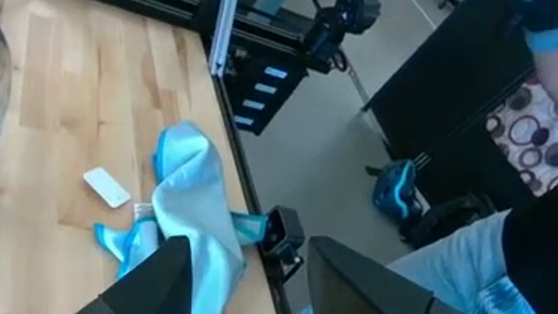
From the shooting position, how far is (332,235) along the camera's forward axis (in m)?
2.176

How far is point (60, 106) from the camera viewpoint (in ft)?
1.774

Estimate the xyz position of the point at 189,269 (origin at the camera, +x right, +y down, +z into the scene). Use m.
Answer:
(-0.017, 0.022, 0.091)

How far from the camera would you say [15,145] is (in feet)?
1.539

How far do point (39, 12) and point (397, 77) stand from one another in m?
2.672

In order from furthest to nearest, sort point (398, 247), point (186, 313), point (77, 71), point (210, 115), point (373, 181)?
point (373, 181) > point (398, 247) > point (210, 115) > point (77, 71) > point (186, 313)

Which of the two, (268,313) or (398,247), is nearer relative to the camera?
(268,313)

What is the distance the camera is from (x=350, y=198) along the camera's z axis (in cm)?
245.5

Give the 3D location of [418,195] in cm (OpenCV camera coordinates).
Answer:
(71.2, 20.3, 266.0)

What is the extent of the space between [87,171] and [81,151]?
27mm

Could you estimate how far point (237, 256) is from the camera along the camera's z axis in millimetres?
474

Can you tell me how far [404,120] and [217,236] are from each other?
261.9 centimetres

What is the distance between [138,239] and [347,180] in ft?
7.042

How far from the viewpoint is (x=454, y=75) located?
2.743 meters

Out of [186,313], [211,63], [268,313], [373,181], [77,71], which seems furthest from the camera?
[373,181]

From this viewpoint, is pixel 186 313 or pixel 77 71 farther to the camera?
pixel 77 71

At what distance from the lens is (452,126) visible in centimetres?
267.8

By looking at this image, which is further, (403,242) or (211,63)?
(403,242)

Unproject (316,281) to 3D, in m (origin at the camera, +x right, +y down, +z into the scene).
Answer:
(0.007, 0.026, 0.101)

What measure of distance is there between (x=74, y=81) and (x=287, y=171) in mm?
1762

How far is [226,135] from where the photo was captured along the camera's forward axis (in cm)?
68.2

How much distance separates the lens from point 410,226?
2.449 m

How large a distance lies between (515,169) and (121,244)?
2251 millimetres
